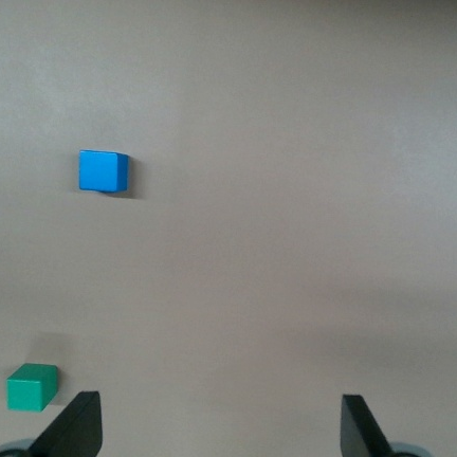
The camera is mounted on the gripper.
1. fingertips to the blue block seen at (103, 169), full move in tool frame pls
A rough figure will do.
left by 17 cm / up by 13 cm / forward by 37 cm
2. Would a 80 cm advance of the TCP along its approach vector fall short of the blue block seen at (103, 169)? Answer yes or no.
no
